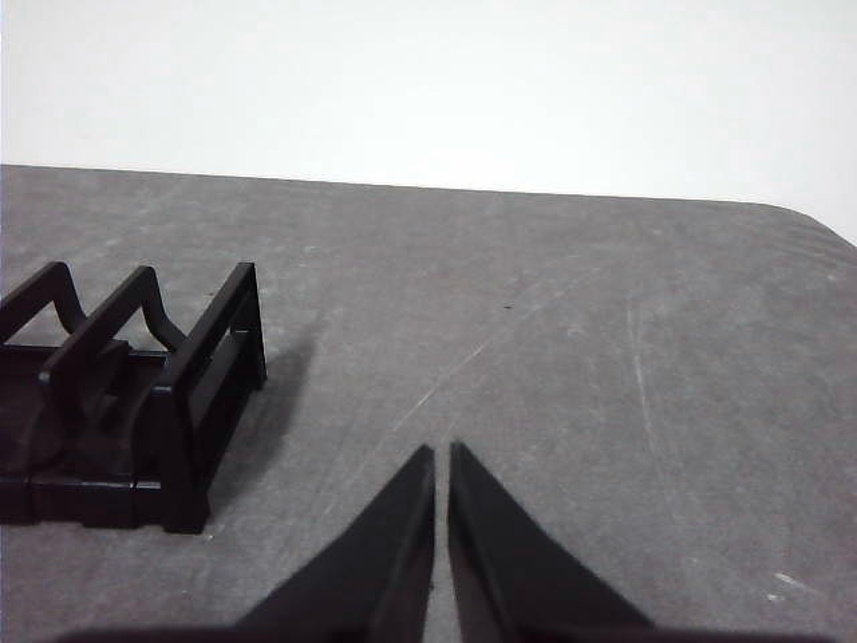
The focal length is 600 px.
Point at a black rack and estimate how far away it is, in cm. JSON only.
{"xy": [129, 434], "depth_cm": 30.4}
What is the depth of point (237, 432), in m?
0.327
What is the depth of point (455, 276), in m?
0.511
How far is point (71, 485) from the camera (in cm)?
25.8
